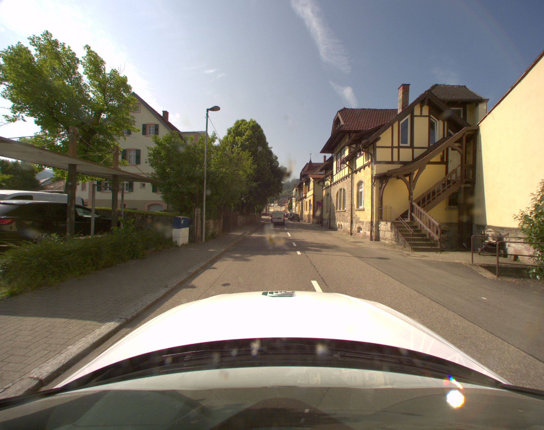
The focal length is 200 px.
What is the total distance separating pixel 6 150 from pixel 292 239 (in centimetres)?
1062

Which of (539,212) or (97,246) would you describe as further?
(539,212)

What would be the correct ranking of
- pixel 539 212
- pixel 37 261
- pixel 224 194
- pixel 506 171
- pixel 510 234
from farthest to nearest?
pixel 224 194
pixel 506 171
pixel 510 234
pixel 539 212
pixel 37 261

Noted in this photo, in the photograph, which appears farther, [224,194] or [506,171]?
[224,194]

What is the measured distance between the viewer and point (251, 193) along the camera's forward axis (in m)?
23.9

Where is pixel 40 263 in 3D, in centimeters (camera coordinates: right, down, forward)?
(-447, 93, 386)

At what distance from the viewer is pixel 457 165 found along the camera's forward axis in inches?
461

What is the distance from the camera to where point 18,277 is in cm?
379

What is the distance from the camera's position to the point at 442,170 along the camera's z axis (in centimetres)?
1178

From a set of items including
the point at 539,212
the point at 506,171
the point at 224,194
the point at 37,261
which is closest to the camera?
the point at 37,261

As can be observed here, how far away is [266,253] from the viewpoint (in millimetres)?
7563

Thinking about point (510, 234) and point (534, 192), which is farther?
point (510, 234)

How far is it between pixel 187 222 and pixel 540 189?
11.7 metres

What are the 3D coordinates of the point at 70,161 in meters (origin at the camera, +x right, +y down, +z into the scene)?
(-5.69, -1.42, 5.65)

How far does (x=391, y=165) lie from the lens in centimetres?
1184

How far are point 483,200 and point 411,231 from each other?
14.3 feet

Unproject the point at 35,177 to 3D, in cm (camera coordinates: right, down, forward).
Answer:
(-4806, -725, 4071)

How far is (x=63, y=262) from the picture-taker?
4103 millimetres

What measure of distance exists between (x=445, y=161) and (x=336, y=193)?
356 inches

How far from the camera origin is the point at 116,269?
4804 millimetres

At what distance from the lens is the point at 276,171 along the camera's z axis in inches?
1065

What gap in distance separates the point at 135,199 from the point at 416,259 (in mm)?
26338

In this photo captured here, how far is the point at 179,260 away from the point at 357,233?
39.2 feet
